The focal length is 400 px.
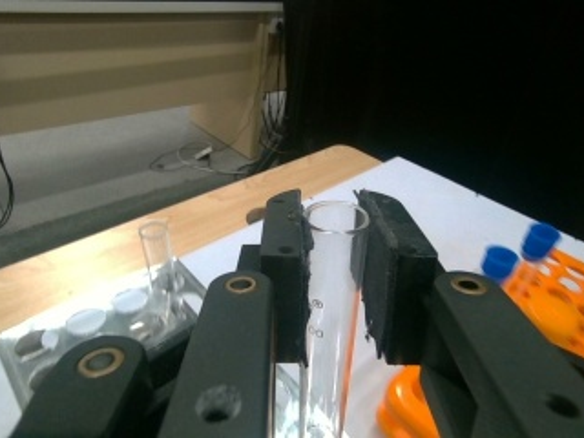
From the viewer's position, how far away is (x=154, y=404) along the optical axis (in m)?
0.061

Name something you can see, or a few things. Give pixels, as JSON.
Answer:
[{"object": "clear glass test tube", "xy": [327, 302]}]

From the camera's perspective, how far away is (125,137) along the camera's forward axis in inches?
81.46

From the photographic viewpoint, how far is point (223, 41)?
62.17 inches

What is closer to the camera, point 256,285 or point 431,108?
point 256,285

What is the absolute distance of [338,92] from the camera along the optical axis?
4.686ft

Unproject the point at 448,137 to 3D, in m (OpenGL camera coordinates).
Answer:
(0.465, 0.242, -1.179)

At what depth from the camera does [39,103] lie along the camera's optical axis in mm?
1255

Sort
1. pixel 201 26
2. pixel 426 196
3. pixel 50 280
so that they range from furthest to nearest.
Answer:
pixel 201 26 > pixel 426 196 > pixel 50 280

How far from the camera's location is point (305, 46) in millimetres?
1326

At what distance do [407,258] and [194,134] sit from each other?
2243mm

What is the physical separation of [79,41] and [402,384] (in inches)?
55.87

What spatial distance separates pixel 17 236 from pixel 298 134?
106.3 cm

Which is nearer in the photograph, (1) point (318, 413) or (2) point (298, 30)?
(1) point (318, 413)

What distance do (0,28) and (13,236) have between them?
674 millimetres

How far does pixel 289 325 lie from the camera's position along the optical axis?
0.086 metres

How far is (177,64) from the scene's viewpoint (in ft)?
4.947

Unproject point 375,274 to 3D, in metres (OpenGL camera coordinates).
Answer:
(0.019, -0.012, -0.089)
